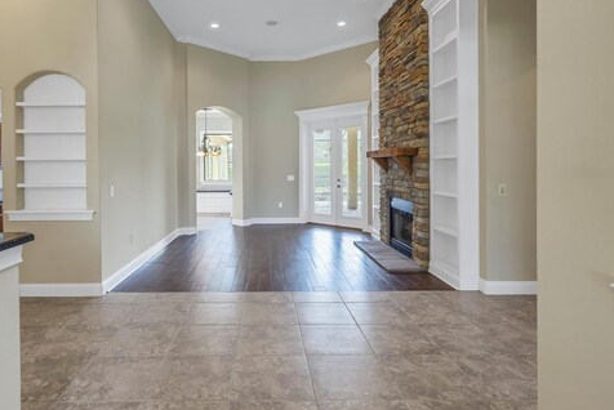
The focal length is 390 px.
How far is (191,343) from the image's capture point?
9.25ft

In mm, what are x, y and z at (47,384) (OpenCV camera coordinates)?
(-1533, 1059, 2224)

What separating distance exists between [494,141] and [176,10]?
498 cm

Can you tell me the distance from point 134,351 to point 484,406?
218 centimetres

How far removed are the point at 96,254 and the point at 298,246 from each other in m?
3.34

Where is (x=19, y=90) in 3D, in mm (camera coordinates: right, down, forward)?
(-2837, -1128, 3640)

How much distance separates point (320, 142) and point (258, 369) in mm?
7030

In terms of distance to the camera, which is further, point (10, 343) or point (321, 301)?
point (321, 301)

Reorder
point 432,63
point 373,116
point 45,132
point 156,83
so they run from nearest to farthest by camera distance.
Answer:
point 45,132 < point 432,63 < point 156,83 < point 373,116

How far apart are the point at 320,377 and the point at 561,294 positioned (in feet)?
4.65

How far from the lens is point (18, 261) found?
1527 millimetres

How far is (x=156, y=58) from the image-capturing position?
19.2 feet

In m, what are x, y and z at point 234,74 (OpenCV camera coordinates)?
(-1.59, -2.83, 8.34)

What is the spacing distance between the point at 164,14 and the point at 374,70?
12.2 feet

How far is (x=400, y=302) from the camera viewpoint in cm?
385

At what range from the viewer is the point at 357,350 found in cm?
281

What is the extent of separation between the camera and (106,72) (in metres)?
3.86

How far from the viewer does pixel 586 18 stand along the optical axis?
139cm

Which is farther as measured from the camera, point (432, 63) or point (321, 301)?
point (432, 63)

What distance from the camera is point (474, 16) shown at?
13.5 feet

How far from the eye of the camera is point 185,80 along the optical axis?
7.29 m

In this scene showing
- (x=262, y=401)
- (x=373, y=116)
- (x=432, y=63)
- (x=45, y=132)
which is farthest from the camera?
(x=373, y=116)

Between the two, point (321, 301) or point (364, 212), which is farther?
point (364, 212)
